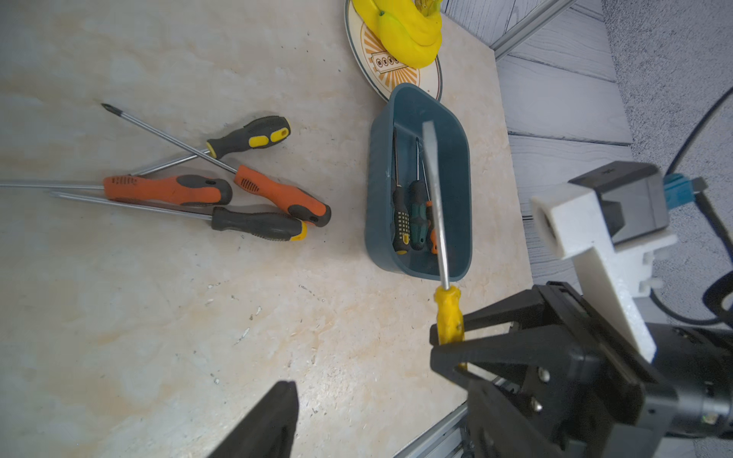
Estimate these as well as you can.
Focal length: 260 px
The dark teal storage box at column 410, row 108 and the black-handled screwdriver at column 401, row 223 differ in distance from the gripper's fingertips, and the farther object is the dark teal storage box.
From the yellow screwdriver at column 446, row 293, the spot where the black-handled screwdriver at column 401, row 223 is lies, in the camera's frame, 10 mm to the left, 53 mm up and 183 mm forward.
